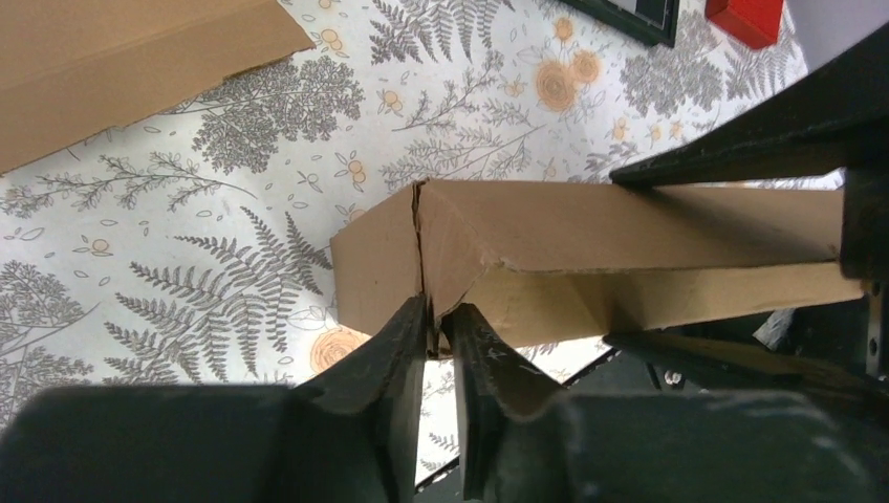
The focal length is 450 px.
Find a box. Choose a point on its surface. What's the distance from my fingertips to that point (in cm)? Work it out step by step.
Where the fingertips would meet: at (440, 313), depth: about 14.9 cm
Box: at (579, 259), depth: about 12.1 cm
Ahead = object depth - fingertip depth = 12.1 - 14.9 = -2.8 cm
Right of the fingertips: about 3.8 cm
Down from the fingertips: about -1.8 cm
Straight-line distance = sqrt(ahead^2 + right^2 + down^2) = sqrt((-2.8)^2 + 3.8^2 + (-1.8)^2) = 5.1 cm
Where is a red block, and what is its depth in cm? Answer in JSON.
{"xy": [749, 28], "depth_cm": 47.4}
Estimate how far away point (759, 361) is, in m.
0.141
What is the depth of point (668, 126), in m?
0.447
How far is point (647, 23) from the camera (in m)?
0.414
